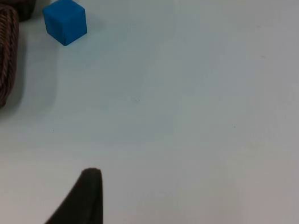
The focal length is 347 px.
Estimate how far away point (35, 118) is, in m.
0.477
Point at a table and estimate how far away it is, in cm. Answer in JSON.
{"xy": [192, 93], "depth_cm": 50.2}
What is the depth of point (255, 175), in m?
0.418
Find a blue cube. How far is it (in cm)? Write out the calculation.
Pixel: (65, 20)
Opposite edges: (54, 1), (76, 38)
Apparent span = √((76 - 54)² + (38 - 1)²) = 43 px
Actual span ≈ 6.8 cm
Depth = focal length × actual span / apparent span = 347 × 6.8 / 43 = 54.9 cm
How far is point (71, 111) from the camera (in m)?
0.483
